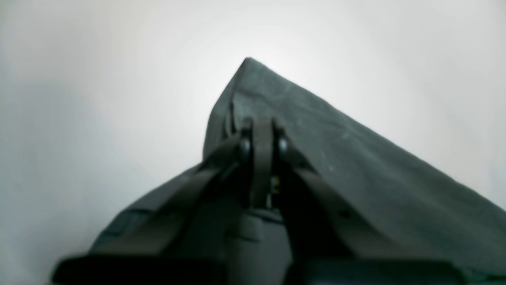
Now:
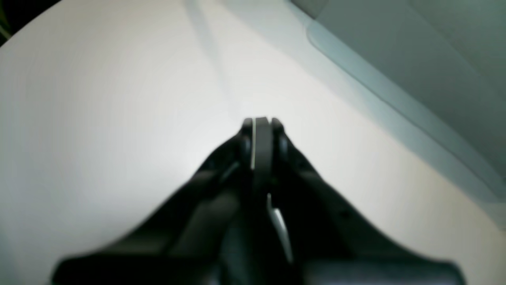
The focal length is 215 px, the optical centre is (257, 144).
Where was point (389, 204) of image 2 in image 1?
[491, 20]
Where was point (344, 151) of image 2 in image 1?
out of view
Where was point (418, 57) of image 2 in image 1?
out of view
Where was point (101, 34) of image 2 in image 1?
out of view
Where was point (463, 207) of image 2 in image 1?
out of view
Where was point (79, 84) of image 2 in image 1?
out of view
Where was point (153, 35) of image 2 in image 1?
out of view
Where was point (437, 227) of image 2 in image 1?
out of view
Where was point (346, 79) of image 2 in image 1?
out of view
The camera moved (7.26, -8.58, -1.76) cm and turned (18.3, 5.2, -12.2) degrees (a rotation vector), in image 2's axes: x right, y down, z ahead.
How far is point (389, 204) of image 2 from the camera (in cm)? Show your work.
Match in image 1: (491, 20)
Lens distortion: too large to triangulate
Depth by eye ≈ 30.6 cm
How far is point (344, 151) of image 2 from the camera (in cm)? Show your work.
Match in image 1: out of view, so can't triangulate
Depth by eye ≈ 31.8 cm
